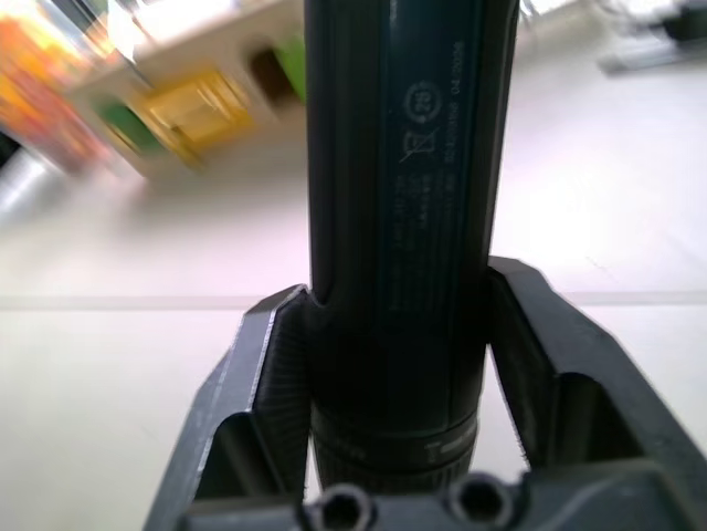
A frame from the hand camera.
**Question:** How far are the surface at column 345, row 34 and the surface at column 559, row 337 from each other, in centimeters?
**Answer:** 5.3

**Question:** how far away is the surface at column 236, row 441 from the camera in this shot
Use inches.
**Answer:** 2.4

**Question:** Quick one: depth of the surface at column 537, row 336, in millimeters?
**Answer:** 63

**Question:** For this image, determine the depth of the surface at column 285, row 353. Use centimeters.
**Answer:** 7.3

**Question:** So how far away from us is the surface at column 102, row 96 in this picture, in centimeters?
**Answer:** 34.8

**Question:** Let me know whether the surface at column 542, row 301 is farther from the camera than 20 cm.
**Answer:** Nope.

